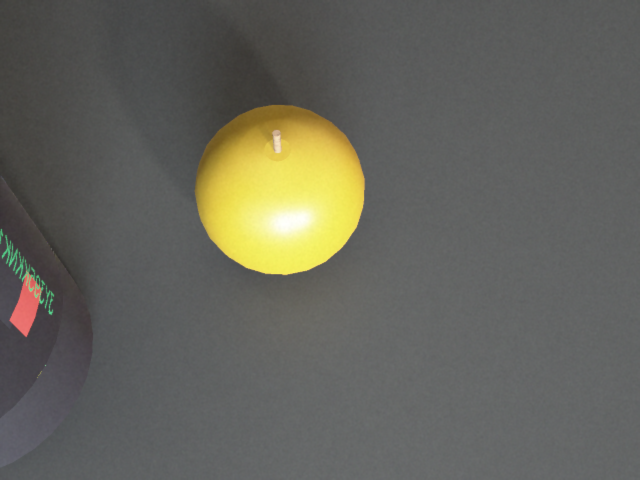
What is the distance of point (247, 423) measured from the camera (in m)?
0.28

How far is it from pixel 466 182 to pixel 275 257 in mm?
94

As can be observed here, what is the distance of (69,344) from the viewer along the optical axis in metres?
0.27

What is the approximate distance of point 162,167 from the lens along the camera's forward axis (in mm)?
327

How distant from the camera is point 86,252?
31.1 centimetres

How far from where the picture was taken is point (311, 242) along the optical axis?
27.1 centimetres

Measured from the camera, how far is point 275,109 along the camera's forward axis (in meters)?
0.28

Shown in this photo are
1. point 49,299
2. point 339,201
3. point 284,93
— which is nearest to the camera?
point 49,299

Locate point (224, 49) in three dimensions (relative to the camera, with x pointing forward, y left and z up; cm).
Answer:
(35.1, 4.1, 8.1)

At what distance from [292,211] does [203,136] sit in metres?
0.09

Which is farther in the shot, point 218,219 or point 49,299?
point 218,219

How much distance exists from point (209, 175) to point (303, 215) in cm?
3.5

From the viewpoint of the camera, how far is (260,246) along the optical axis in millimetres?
270

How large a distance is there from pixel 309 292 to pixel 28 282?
0.360 ft

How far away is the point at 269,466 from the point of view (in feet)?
0.92

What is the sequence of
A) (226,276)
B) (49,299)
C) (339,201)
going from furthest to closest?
(226,276), (339,201), (49,299)

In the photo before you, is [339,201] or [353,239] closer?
[339,201]

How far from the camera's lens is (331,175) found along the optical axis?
0.882 feet

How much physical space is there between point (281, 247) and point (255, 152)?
3.2 cm

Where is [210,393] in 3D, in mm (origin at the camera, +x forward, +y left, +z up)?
(289, 39, -54)

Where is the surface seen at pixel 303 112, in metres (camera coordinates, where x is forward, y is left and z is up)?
(0.280, 0.006, 0.044)

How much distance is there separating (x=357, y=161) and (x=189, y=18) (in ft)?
0.40

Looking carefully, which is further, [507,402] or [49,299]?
[507,402]
